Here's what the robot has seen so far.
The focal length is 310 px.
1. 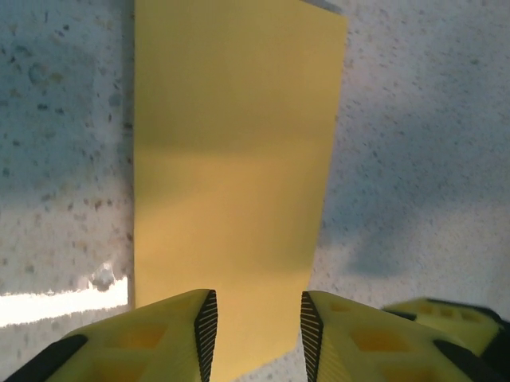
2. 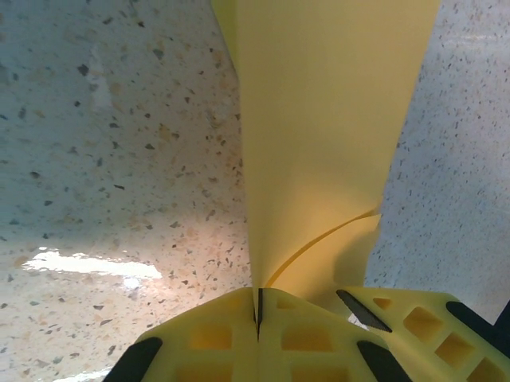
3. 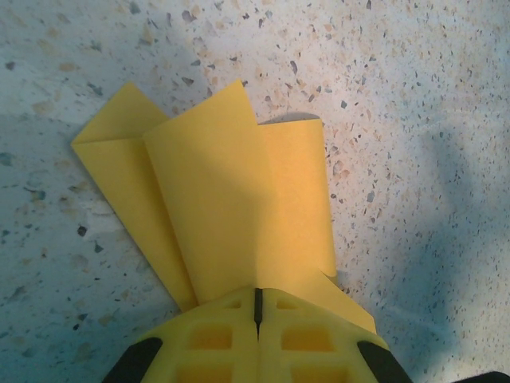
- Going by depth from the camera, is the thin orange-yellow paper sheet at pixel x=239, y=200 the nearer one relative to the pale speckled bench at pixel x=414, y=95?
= Yes
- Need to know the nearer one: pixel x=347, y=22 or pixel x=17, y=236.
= pixel x=17, y=236
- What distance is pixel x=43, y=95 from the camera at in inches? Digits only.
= 2.5
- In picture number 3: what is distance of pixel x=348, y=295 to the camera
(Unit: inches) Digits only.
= 4.8
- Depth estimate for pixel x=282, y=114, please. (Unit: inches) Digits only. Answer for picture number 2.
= 4.5
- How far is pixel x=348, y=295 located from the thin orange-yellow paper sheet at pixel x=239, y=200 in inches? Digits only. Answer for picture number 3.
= 2.7
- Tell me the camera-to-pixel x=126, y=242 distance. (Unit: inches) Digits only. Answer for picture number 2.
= 4.0
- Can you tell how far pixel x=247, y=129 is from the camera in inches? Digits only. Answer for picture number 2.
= 4.4
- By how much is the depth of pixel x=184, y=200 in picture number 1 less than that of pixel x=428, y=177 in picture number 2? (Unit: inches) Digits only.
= 2.5
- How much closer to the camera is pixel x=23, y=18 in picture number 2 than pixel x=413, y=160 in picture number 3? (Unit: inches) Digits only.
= 2.9
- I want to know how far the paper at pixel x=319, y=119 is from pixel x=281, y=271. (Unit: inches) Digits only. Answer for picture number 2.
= 2.8
